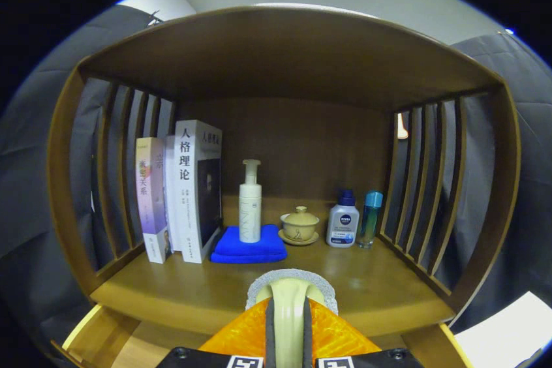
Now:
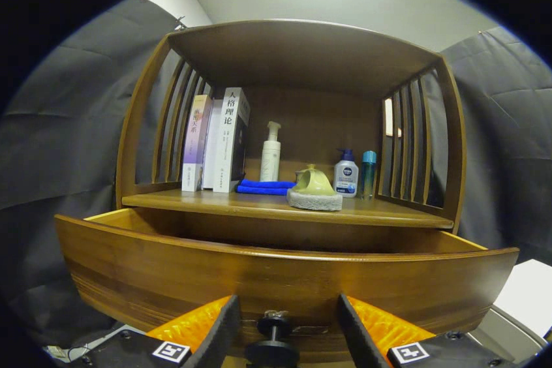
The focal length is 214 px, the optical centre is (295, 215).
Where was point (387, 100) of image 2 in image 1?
[403, 113]
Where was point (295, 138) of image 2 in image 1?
[282, 166]
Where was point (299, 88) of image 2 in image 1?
[286, 97]
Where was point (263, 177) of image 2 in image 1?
[243, 232]
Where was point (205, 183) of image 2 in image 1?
[175, 246]
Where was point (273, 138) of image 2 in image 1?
[251, 180]
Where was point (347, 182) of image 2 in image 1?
[344, 232]
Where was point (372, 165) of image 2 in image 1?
[377, 208]
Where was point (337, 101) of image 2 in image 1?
[336, 114]
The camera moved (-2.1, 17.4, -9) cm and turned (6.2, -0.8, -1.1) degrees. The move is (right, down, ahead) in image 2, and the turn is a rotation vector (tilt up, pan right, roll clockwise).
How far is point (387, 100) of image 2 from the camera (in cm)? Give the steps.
Match in image 1: (403, 113)
Lens distortion: too large to triangulate
Estimated depth ≈ 49.2 cm
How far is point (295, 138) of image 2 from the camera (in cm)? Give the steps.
Match in image 1: (282, 166)
Lens distortion: too large to triangulate
Estimated depth ≈ 55.4 cm
